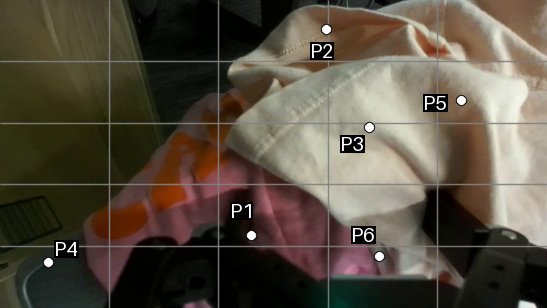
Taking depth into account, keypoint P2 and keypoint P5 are 8.5 centimeters apart.
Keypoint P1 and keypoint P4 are 10.4 centimeters apart.
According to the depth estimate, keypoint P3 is 12.8 centimeters from the camera.
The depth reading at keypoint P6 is 15.8 centimeters.
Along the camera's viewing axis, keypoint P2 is 17.9 centimeters out.
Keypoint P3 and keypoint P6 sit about 6.8 centimeters from each other.
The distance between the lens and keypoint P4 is 16.5 centimeters.
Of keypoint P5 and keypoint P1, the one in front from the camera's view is keypoint P5.
